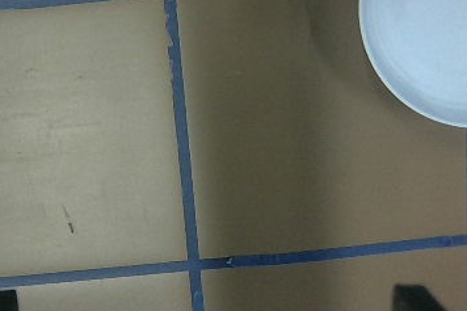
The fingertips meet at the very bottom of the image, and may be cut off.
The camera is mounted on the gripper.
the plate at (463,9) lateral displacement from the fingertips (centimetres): right by 23.1
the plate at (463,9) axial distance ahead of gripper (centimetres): 33.6
